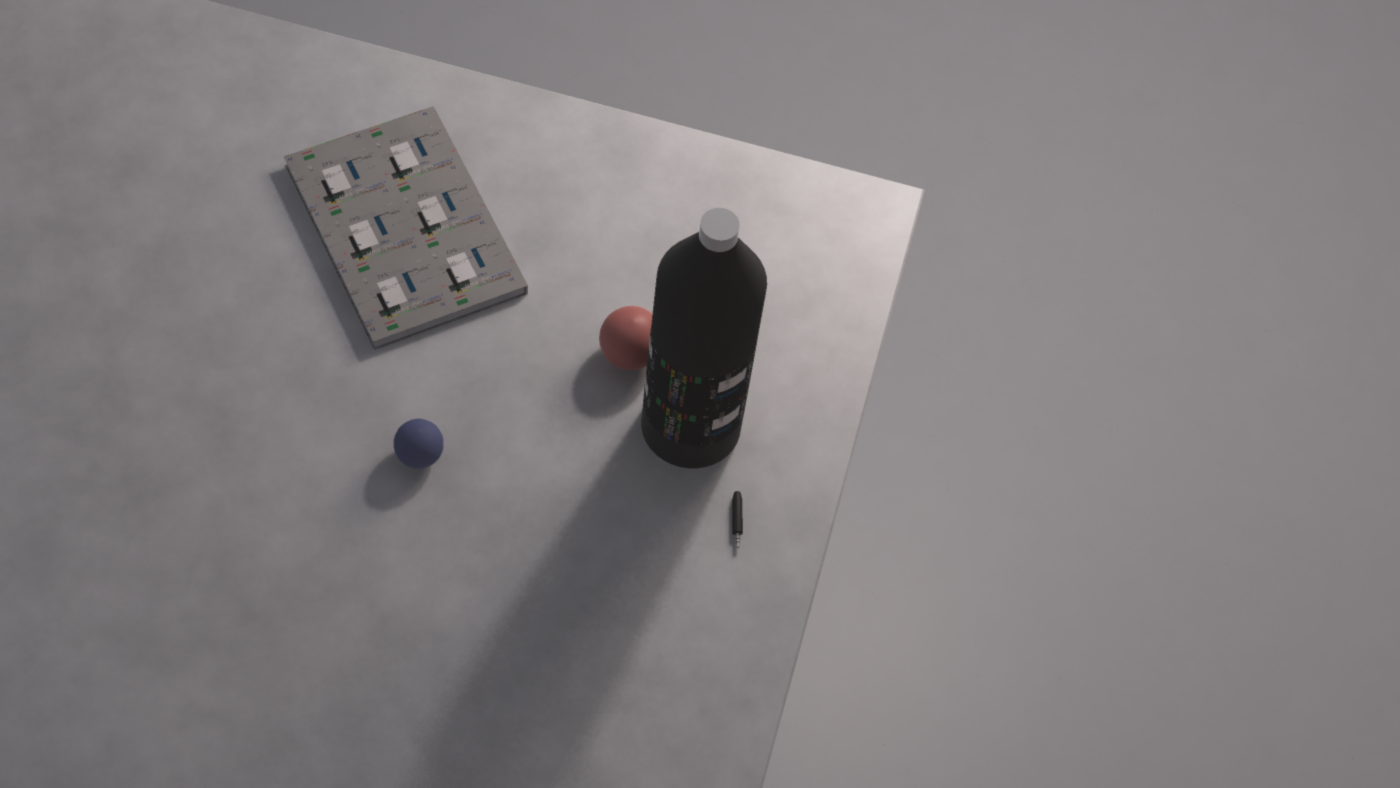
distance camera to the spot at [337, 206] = 213 cm
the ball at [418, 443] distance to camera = 198 cm
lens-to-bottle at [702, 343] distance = 186 cm
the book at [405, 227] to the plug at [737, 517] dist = 41 cm
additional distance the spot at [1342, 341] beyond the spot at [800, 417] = 95 cm
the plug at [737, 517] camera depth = 200 cm
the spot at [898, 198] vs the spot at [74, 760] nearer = the spot at [74, 760]
